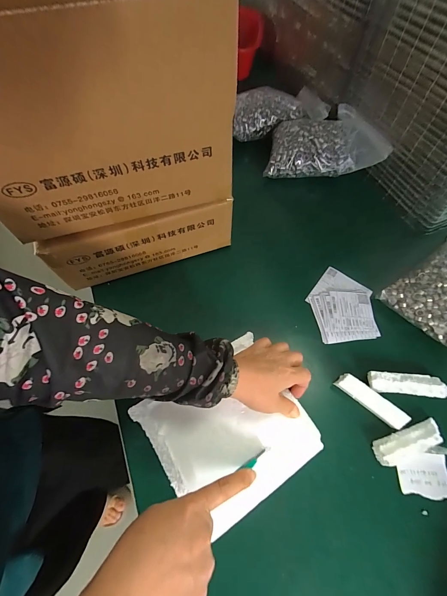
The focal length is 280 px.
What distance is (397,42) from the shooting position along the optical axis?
425 mm

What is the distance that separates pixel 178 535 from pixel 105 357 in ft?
0.480

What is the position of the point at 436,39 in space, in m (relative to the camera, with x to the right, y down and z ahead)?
(0.289, -0.351, 0.376)

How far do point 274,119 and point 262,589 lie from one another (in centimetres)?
73.0

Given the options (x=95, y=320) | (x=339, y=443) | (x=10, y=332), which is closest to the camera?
(x=10, y=332)

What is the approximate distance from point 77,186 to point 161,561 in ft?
1.080

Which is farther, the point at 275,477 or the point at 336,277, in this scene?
the point at 336,277

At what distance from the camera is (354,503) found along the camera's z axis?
0.323 metres

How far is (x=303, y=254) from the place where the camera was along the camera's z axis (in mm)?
650

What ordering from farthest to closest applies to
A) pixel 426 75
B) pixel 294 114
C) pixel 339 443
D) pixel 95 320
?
pixel 294 114, pixel 426 75, pixel 339 443, pixel 95 320

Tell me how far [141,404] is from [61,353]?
6.77 inches

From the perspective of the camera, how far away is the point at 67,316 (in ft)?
0.667

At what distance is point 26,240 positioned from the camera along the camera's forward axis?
324 mm

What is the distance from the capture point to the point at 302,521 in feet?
1.075

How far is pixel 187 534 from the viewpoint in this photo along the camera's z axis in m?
0.214

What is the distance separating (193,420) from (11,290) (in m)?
0.241

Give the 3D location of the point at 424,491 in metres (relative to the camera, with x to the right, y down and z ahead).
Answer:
(0.234, 0.226, 0.323)

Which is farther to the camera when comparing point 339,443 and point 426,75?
point 426,75

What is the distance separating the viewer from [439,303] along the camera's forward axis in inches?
15.59

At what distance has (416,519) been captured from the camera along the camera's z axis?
312 millimetres

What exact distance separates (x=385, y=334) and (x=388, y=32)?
0.472 m

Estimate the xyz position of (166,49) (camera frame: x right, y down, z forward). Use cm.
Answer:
(-4.2, -18.3, 20.4)
